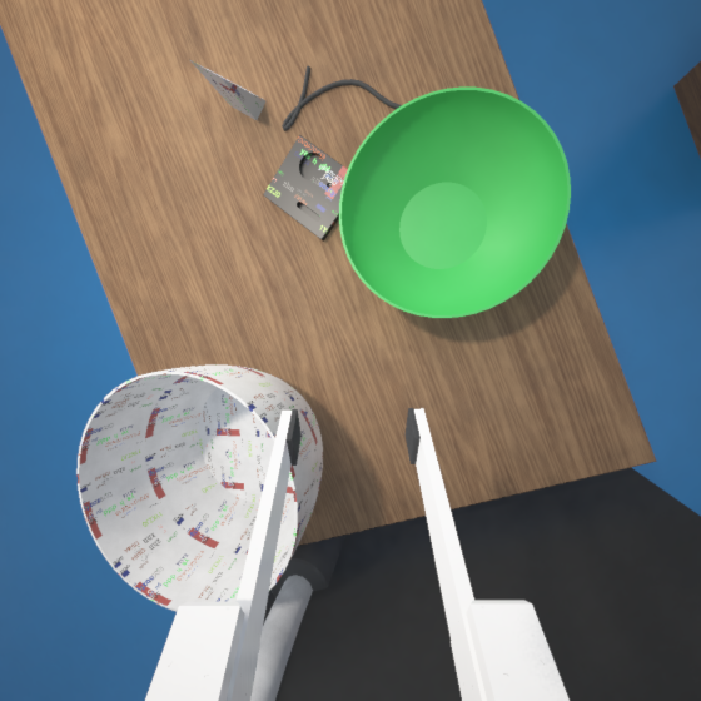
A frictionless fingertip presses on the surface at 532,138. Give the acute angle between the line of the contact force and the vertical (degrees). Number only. 64
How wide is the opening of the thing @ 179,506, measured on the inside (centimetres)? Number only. 24.7
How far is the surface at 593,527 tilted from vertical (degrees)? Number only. 0
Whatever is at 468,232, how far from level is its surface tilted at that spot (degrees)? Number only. 0
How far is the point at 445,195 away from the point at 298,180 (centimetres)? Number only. 18.5
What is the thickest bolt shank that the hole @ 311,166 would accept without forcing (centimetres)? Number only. 3.4
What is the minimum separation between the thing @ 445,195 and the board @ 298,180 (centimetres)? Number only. 3.7
